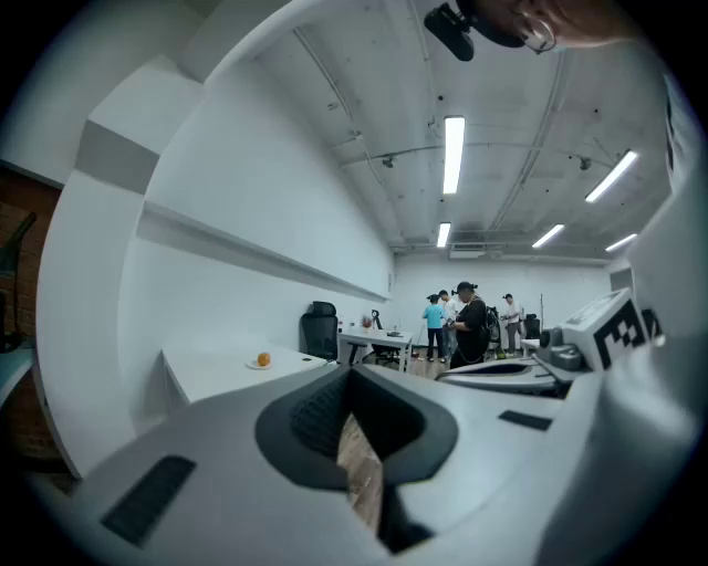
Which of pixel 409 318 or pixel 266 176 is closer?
pixel 266 176

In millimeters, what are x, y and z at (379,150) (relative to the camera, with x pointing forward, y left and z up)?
(1941, -358, 1813)

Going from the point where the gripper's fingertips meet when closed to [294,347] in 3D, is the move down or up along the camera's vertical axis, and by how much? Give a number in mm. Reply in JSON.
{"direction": "down", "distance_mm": 597}

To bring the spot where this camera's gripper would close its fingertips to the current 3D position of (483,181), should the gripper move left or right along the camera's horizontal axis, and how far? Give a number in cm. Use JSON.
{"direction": "right", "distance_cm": 223.1}

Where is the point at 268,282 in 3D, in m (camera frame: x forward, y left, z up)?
(1.289, 0.708, -0.005)

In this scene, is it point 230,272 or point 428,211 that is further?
point 428,211

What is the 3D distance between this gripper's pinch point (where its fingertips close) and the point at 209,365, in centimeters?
91.4

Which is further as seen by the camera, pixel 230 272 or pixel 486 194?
pixel 486 194

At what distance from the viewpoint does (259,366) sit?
728mm

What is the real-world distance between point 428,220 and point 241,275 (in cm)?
388.7

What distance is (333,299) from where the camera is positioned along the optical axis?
220.1 centimetres

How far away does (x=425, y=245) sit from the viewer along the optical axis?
4.569 m

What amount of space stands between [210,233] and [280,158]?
0.843 meters

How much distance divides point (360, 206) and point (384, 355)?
283.3 cm

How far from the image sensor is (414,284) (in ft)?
16.244

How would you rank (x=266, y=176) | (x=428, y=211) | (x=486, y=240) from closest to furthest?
1. (x=266, y=176)
2. (x=428, y=211)
3. (x=486, y=240)

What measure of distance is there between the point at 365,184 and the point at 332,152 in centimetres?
84.1

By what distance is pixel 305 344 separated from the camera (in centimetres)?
168.0

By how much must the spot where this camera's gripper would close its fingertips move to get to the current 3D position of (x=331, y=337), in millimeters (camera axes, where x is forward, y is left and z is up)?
(1719, 266, -583)

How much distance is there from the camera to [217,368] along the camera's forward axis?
1.925ft

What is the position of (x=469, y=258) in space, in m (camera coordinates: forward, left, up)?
(4.326, -3.407, 0.703)

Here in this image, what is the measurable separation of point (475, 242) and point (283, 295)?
4.644 metres

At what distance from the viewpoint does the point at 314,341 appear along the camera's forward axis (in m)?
1.639

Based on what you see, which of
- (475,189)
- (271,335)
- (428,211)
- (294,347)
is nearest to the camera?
(271,335)

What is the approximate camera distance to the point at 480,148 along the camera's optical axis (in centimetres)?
162.6

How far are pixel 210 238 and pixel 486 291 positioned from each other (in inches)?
227.47

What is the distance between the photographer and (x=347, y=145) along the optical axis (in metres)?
1.804
